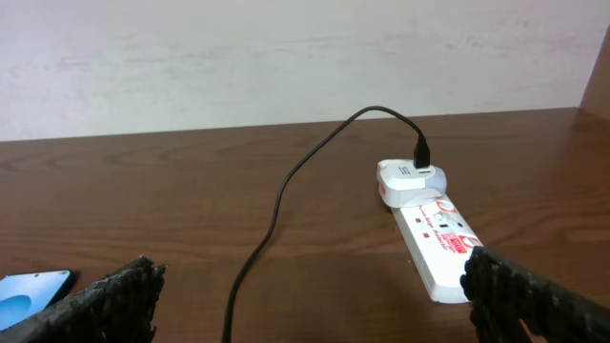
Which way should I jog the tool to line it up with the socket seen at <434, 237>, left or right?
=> Right.
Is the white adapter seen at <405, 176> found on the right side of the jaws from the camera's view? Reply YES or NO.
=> YES.
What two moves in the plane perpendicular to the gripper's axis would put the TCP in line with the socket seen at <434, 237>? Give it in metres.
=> Right: 0.127m and down: 0.113m.
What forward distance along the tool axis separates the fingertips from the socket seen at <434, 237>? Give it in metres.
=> 0.174m.
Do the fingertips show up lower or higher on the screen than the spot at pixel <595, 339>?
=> Higher.
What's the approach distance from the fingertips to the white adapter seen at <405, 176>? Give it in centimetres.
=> 23.1cm.
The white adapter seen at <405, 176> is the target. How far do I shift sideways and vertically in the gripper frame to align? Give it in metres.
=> Right: 0.110m and down: 0.074m.
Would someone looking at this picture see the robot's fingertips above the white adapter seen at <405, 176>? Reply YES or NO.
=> NO.
